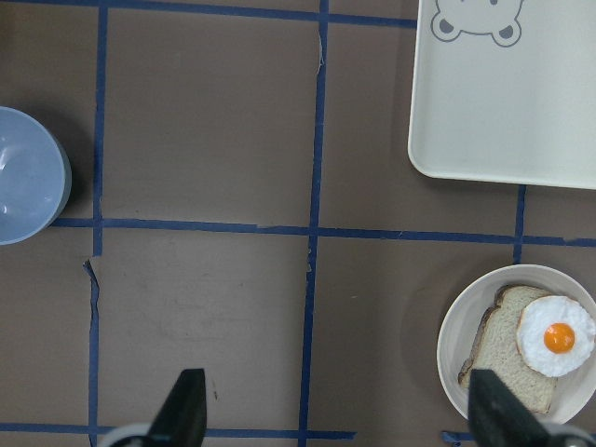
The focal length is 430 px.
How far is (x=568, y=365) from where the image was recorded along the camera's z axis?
1.602 ft

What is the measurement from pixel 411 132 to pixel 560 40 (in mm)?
204

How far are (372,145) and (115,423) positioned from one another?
432mm

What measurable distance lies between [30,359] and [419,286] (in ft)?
1.475

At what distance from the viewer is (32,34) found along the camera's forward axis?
464 mm

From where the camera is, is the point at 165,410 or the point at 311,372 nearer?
the point at 165,410

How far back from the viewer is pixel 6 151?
0.461 metres

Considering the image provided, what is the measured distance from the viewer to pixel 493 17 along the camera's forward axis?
485 millimetres

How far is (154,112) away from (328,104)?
0.632 ft

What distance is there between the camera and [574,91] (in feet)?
1.613

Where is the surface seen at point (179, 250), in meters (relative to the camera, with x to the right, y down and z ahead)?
(-0.136, 0.029, 0.485)

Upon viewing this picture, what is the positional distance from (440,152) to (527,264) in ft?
0.524

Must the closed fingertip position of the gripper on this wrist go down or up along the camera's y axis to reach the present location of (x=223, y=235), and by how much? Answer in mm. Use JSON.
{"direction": "up", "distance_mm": 46}

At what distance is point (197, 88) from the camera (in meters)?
0.476

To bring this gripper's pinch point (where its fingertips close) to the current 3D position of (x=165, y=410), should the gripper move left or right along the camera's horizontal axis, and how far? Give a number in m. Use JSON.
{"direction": "left", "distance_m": 0.049}

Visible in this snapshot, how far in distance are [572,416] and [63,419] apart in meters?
0.581

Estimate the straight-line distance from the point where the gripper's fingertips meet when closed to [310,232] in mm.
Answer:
335

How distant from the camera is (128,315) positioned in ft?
1.596

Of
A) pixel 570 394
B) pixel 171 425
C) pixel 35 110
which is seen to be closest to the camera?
pixel 171 425

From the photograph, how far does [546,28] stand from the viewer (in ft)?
1.599

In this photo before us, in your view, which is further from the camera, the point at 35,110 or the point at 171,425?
the point at 35,110

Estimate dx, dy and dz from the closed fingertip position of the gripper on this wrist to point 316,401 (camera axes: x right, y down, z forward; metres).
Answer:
(0.006, 0.148, 0.343)

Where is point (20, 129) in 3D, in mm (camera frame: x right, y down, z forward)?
(-290, -99, 447)

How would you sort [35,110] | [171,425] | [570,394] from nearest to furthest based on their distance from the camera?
[171,425] < [35,110] < [570,394]

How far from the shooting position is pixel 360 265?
19.54 inches

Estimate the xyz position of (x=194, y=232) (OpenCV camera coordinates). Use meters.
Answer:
(-0.119, 0.008, 0.485)
